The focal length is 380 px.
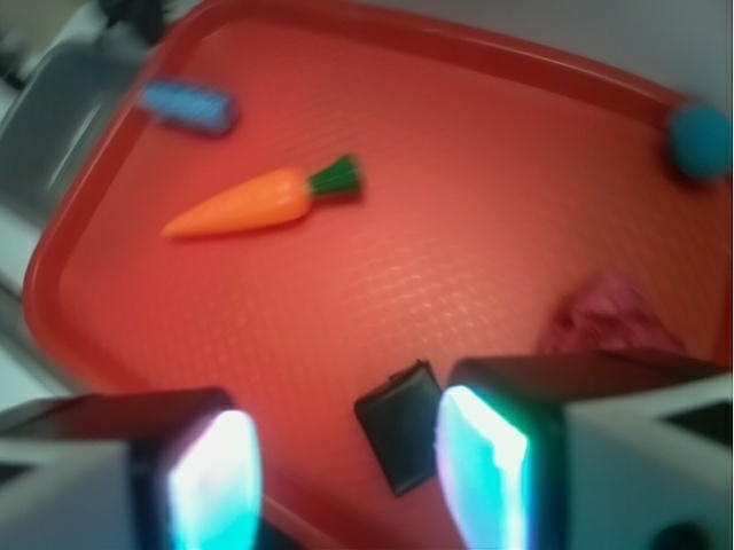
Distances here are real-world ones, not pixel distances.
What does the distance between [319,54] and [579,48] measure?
17.1 cm

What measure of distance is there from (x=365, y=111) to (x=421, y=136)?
0.136 feet

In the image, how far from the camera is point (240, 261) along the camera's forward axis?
0.753 ft

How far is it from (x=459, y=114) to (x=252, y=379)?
20.3 cm

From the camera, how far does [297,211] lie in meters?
0.22

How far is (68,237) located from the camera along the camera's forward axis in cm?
26.0

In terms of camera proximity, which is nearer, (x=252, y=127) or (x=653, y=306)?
(x=653, y=306)

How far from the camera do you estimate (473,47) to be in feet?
0.76

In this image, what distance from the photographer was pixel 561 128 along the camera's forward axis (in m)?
0.22

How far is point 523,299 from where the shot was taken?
202mm

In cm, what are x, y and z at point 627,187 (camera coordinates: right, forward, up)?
(16.0, 20.7, 5.4)

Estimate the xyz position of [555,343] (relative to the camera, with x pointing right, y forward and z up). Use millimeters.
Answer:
(101, 182, -31)

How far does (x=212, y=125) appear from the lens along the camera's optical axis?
24.9 cm

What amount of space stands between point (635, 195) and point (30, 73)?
20.23 inches

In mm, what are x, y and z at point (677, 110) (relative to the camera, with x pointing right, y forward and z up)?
(189, 196, 98)

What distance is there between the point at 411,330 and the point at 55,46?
422 millimetres

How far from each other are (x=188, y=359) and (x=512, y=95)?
10.06 inches

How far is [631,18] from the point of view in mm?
210

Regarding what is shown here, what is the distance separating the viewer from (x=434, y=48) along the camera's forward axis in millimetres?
242
